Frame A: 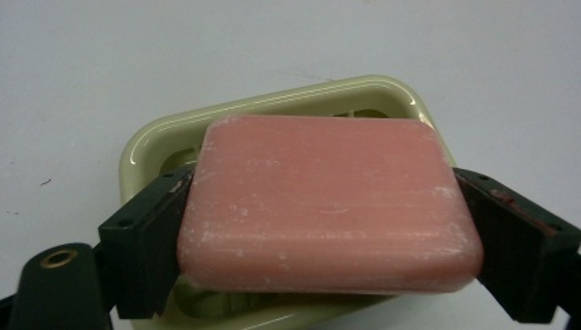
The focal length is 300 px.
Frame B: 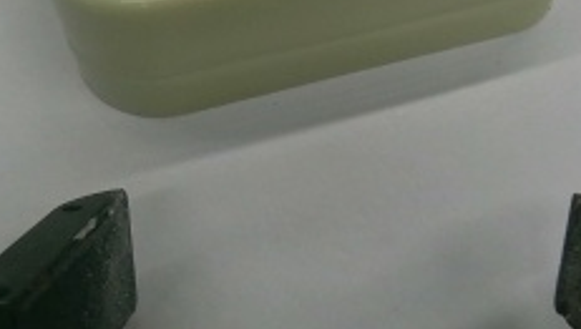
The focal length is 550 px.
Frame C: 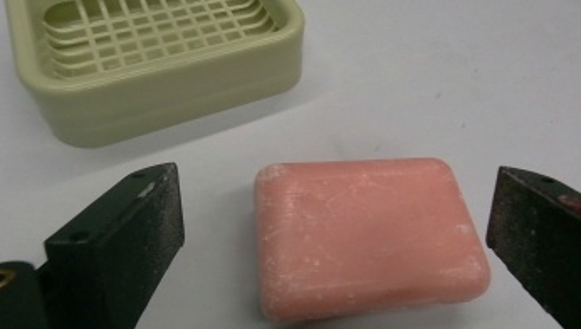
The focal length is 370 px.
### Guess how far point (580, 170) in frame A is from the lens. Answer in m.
0.151 m.

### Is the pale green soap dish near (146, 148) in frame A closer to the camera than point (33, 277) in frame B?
No.

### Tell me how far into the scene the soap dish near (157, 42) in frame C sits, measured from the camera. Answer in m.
0.180 m.

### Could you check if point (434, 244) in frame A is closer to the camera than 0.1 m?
Yes.

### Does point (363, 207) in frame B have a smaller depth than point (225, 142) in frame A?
No.

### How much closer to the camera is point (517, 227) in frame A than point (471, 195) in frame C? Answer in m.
0.099 m.

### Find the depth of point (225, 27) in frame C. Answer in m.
0.192 m.

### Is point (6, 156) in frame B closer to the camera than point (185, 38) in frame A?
Yes.

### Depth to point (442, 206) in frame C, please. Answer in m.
0.126 m.

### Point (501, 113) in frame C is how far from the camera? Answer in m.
0.195 m.

